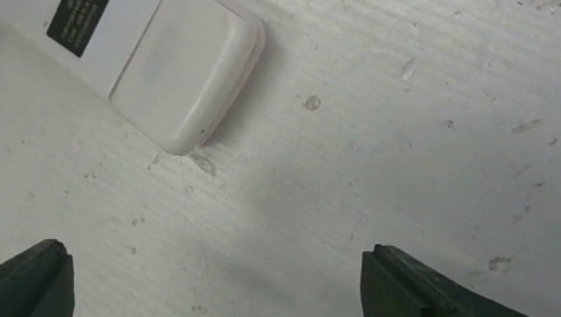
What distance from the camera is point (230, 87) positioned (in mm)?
185

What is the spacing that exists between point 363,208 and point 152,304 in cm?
9.0

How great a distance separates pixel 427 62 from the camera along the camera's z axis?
0.615 feet

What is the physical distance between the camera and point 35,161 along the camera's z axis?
0.754ft

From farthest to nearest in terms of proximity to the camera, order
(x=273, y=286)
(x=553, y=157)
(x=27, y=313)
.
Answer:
(x=273, y=286) > (x=553, y=157) > (x=27, y=313)

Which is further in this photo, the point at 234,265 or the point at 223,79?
the point at 234,265

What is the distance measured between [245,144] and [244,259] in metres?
0.042

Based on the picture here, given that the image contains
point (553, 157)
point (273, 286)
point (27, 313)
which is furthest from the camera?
point (273, 286)

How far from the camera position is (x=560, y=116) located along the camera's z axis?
0.587 feet

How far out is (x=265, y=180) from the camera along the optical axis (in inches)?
8.06

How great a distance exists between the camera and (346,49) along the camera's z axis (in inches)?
7.61

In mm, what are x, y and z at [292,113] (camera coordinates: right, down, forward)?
(4, -15, 200)

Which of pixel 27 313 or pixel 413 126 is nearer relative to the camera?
pixel 27 313

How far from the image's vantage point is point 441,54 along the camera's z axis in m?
0.186

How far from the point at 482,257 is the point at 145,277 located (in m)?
0.120

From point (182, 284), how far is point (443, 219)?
9.7 cm

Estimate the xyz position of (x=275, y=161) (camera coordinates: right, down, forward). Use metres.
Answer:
(-0.002, 0.001, 0.203)

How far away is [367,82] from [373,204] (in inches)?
1.57

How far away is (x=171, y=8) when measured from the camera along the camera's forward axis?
0.614 ft

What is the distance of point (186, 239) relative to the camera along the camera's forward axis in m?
0.215

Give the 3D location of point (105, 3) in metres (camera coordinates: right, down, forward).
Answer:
(-0.059, -0.053, 0.195)

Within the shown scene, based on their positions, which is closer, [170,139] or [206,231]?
[170,139]

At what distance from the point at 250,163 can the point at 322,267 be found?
44mm
